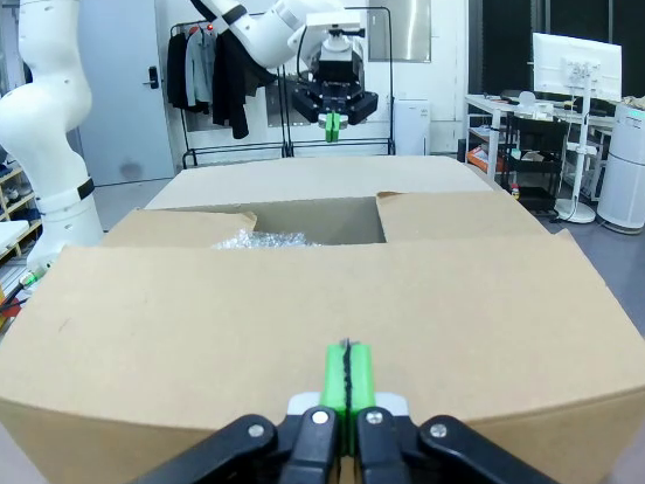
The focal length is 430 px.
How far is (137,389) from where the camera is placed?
16.0 cm

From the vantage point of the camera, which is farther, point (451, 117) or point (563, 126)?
point (451, 117)

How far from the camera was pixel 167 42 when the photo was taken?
3.422 meters

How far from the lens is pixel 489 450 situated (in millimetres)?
93

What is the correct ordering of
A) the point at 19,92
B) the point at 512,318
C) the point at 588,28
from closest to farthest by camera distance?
the point at 512,318
the point at 19,92
the point at 588,28

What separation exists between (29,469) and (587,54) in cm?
308.5

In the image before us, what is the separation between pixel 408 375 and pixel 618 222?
291.2 centimetres

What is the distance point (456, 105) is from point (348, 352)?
4.102 meters

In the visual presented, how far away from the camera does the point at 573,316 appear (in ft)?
0.617

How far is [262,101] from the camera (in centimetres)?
373.2

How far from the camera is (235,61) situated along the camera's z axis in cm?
331.5

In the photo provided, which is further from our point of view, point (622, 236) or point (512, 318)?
point (622, 236)

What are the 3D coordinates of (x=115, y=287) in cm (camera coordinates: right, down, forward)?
(-12.0, 2.6, 22.5)

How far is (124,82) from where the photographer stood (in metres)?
3.260

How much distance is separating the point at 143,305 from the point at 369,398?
5.49 inches

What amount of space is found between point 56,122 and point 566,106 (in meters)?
3.306

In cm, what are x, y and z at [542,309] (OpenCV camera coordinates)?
(11.1, 3.3, 19.2)

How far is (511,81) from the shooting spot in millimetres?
3656

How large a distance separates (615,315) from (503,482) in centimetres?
14.6

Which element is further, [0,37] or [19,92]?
[0,37]

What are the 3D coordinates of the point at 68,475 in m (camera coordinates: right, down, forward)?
(-0.141, 0.129, 0.180)

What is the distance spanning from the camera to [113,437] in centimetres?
15.3

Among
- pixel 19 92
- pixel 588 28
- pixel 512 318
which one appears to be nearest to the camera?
pixel 512 318
